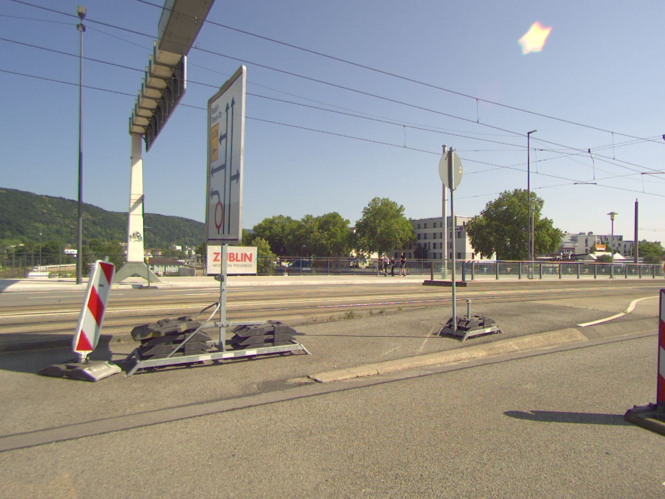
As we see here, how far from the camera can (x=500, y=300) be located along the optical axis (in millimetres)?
11522

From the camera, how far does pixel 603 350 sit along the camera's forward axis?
6.56m

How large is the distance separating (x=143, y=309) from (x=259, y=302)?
2.55 meters

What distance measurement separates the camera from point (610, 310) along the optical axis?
10.1 metres

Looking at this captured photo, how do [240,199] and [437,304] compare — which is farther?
[437,304]

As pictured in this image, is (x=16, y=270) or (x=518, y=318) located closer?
(x=518, y=318)

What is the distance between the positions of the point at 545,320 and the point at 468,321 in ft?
7.25

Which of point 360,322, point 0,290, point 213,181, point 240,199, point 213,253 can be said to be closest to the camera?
point 240,199

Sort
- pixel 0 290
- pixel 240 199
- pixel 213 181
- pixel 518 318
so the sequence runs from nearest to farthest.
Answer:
pixel 240 199, pixel 213 181, pixel 518 318, pixel 0 290

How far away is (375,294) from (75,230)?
49.1 feet

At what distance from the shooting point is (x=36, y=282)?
17.9 metres

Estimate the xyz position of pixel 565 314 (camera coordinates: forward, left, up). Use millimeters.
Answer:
(9043, -5035, -1349)

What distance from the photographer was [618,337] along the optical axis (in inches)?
297

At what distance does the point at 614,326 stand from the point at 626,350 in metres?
2.02

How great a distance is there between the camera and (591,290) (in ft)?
50.6

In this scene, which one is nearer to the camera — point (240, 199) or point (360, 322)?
point (240, 199)

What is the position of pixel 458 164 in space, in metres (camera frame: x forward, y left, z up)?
(7.13, -2.14, 1.40)

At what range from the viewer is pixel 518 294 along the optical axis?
13.7 meters

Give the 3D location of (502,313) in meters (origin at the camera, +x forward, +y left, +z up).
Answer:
(9.10, -3.70, -1.33)

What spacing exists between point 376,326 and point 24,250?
22232 millimetres

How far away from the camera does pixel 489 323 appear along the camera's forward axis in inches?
284

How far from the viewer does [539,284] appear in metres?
19.1

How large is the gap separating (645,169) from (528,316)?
656 inches
